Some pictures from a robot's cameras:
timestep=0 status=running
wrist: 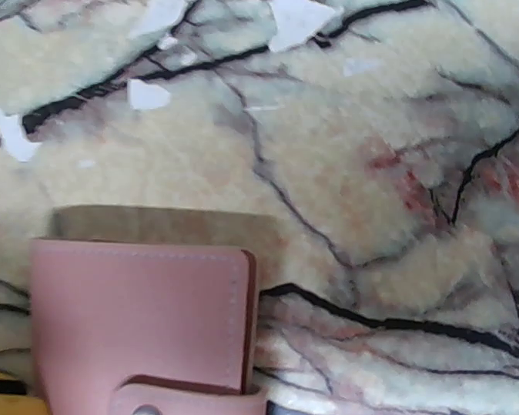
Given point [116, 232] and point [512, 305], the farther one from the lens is point [116, 232].
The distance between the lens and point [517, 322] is 14.0cm.
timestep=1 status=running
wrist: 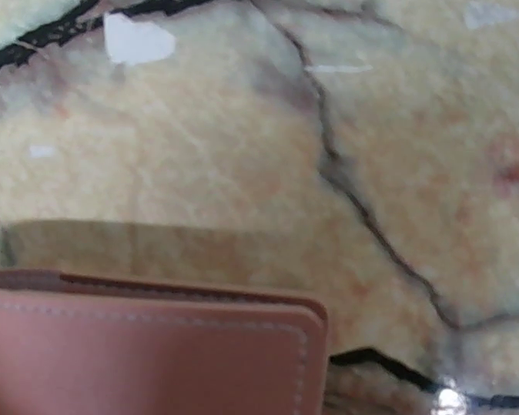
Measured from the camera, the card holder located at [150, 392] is 8.8cm away.
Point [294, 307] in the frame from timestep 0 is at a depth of 15.6cm.
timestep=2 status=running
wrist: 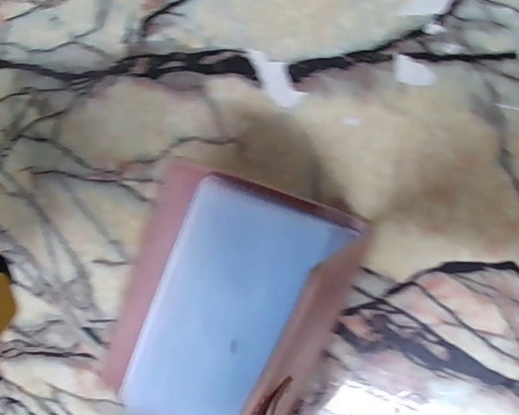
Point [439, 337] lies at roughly 18.1cm from the camera.
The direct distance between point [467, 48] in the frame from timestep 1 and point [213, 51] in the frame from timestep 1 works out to 4.9cm.
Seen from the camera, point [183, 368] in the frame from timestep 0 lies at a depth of 14.6cm.
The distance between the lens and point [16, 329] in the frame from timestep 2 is 29.3cm.
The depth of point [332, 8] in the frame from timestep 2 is 19.5cm.
